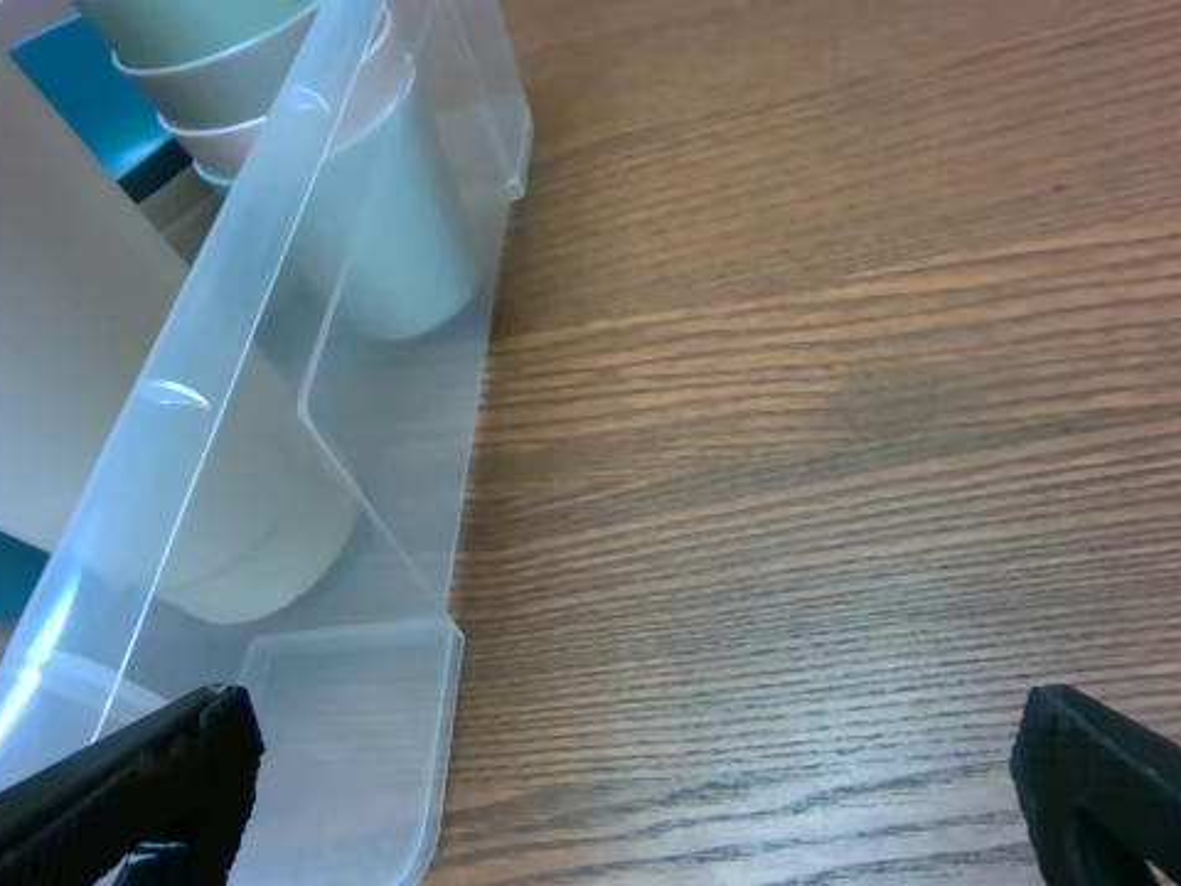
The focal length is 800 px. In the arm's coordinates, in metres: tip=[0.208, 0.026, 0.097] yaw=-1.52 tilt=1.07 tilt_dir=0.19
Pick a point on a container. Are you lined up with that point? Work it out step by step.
Container: at (323, 828)
Going straight down, the gripper lands at: (742, 868)
Offset right in the image ~ -0.096 m
Offset up in the image ~ 0.008 m
Image right, in the arm's axes = (cos(yaw), sin(yaw)) = (cos(-1.52), sin(-1.52)) = (0.051, -0.999)
Image up, in the arm's axes = (-sin(yaw), cos(yaw)) = (0.999, 0.051)
Move = offset right * image right + offset up * image up = -0.096 * (0.051, -0.999) + 0.008 * (0.999, 0.051) = (0.003, 0.096) m
Target = tip + move = (0.208, 0.026) + (0.003, 0.096) = (0.211, 0.122) m
Distance to move = sqrt(0.003**2 + 0.096**2) = 0.096 m
Lined up (within 0.02 m)? 0.096 >= 0.02, so no
